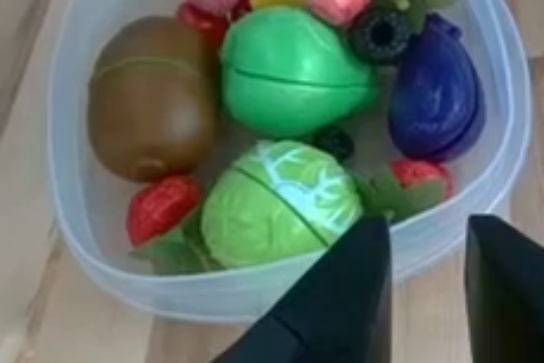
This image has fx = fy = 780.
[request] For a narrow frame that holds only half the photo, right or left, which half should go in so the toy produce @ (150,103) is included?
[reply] left
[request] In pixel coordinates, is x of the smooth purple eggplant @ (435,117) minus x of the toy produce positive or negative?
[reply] positive
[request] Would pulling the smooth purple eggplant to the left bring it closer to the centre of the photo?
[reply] yes
